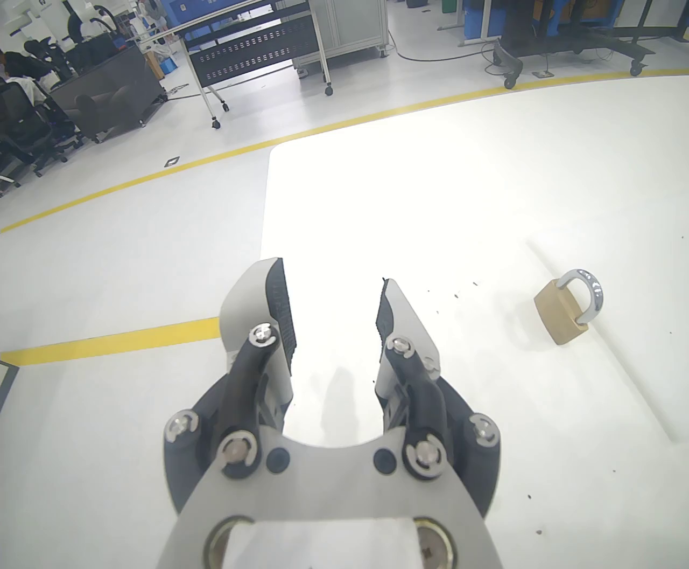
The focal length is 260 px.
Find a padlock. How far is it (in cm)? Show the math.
Location: (556, 319)
Opposite edges: (556, 278), (587, 329)
Size in the image = √((587 - 556)² + (329 - 278)²) = 60 px
Physical size ≈ 4.5 cm
Depth = focal length × physical size / size in the image = 260 × 4.5 / 60 = 19.5 cm
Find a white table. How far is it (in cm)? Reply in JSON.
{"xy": [431, 189], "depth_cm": 32.6}
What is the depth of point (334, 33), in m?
2.211
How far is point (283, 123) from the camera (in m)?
2.040
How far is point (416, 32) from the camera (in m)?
2.729
